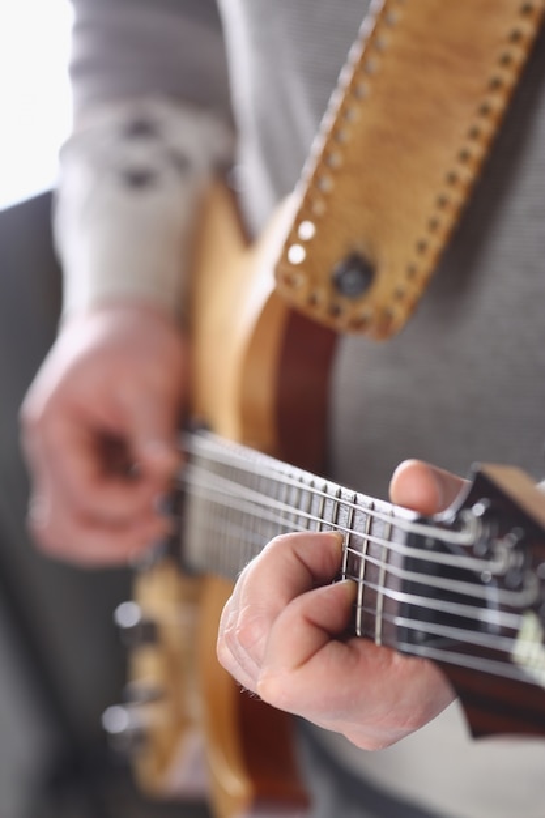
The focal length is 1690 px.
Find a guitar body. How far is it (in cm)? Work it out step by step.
Position in the image: (259, 416)
Edge pixels: (228, 191), (238, 813)
Size in pixels = sqrt((238 - 228)**2 + (813 - 191)**2) = 622 px
Real size ~ 39.8 cm
Distance from the camera = focal length * real size / size in pixels = 1690 * 39.8 / 622 = 108.1 cm
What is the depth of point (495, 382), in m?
0.729
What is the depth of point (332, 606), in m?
0.585
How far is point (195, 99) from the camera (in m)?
1.452
